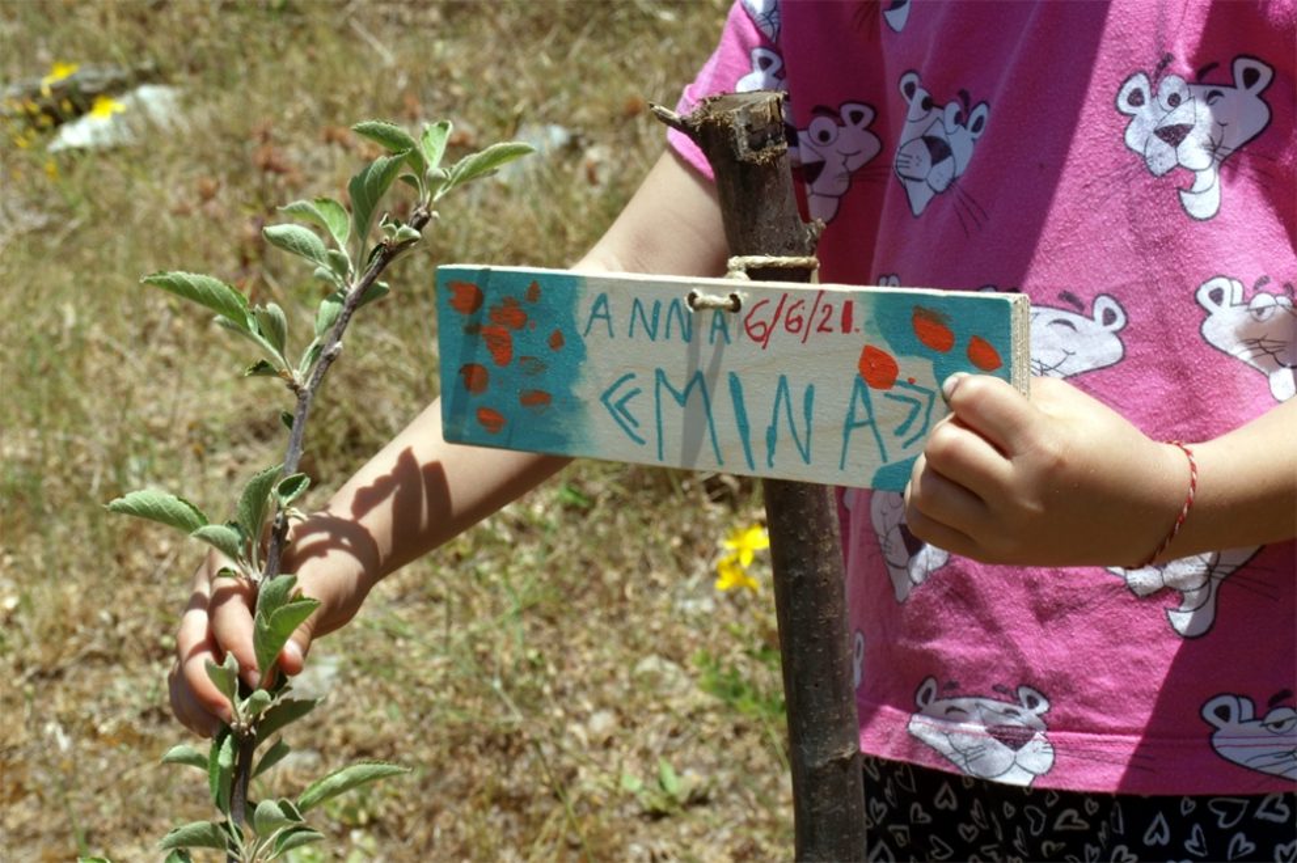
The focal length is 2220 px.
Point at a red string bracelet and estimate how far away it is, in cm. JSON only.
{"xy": [1182, 508], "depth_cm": 86.2}
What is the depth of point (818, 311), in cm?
80.8
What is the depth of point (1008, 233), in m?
1.005
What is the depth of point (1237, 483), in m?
0.878
